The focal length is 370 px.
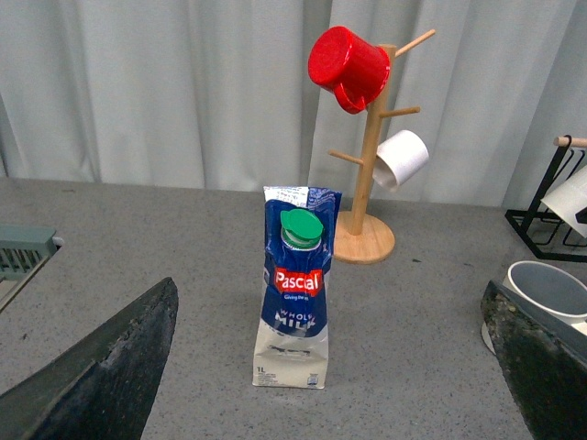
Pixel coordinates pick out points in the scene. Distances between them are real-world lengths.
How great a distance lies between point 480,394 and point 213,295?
32.9cm

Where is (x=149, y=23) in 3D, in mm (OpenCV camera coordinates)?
(-221, -311, 556)

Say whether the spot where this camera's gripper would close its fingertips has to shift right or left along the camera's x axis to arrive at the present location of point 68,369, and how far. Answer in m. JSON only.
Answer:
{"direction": "left", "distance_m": 0.051}

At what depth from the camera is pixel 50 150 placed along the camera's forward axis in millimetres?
680

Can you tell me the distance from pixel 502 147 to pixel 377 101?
0.329 meters

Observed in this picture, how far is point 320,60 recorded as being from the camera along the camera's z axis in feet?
1.337

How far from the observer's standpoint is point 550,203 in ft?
1.820

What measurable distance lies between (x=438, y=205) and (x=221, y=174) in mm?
427

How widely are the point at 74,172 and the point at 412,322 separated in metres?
0.662

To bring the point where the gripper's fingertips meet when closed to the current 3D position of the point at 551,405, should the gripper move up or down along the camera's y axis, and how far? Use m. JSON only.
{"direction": "down", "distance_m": 0.019}

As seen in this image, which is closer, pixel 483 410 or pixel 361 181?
pixel 483 410

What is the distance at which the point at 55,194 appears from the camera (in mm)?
671

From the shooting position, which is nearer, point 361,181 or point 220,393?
point 220,393

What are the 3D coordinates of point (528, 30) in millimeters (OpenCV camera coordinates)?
(355, -295, 547)

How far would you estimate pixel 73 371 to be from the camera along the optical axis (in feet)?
0.212

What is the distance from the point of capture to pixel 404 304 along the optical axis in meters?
0.486

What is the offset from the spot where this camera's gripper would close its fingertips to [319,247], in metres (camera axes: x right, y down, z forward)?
(0.010, -0.003, 0.178)

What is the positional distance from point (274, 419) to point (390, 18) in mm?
567

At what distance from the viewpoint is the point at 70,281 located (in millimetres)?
490

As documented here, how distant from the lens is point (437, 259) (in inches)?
22.52

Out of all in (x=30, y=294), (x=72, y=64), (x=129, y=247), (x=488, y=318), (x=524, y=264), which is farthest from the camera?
(x=72, y=64)

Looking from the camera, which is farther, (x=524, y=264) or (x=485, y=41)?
(x=485, y=41)

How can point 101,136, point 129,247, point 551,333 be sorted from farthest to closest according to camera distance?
point 101,136 > point 129,247 > point 551,333

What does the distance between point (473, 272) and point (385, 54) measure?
341 millimetres

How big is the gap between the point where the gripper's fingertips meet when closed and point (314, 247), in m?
0.176

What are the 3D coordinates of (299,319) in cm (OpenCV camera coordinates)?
(0.5, 7.3, 28.7)

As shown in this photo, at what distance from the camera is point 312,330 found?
11.78 inches
